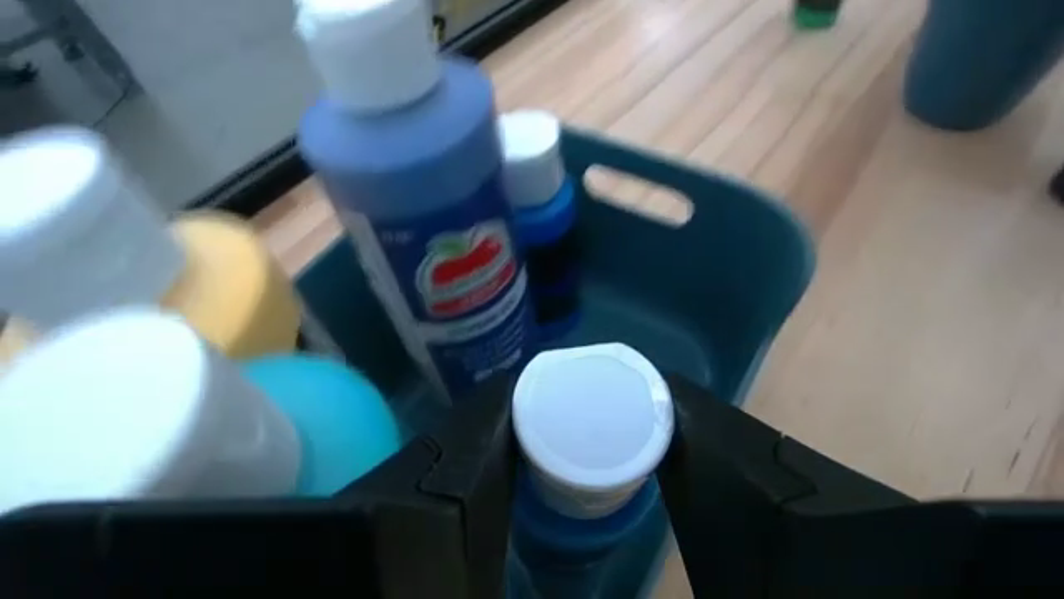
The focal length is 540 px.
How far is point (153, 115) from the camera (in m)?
2.018
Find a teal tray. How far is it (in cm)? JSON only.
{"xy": [692, 288], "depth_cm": 22.3}
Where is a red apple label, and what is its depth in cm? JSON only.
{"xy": [467, 268], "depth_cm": 14.7}
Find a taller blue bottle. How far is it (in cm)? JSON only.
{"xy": [401, 148], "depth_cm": 11.9}
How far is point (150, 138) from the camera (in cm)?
192.7
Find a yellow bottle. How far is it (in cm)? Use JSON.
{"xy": [93, 252], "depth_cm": 8.2}
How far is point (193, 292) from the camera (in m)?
0.098
